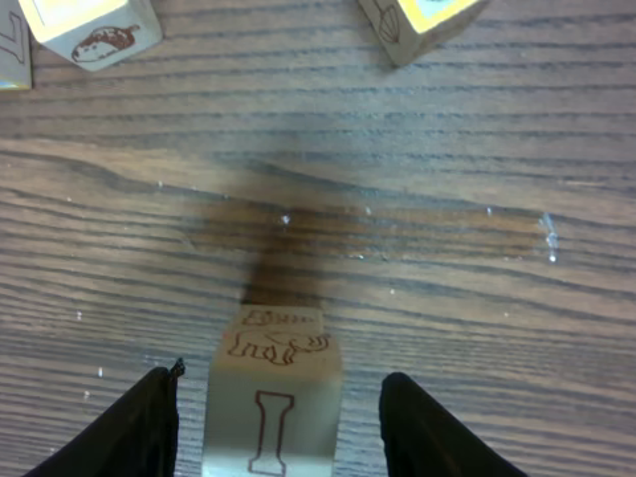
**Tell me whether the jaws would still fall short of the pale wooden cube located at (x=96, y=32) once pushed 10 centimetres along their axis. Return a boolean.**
false

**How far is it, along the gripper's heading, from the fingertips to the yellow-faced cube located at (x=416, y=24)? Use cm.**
5.8 centimetres forward.

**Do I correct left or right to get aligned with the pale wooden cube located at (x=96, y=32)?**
It's left for the pale wooden cube located at (x=96, y=32).

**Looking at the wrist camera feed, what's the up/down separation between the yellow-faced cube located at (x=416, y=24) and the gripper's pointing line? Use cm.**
7.5 centimetres up.

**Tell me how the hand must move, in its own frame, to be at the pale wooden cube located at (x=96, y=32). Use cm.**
The fingertips will meet the pale wooden cube located at (x=96, y=32) after a gripper-frame move of 5.9 centimetres left, 7.4 centimetres up and 7.0 centimetres forward.

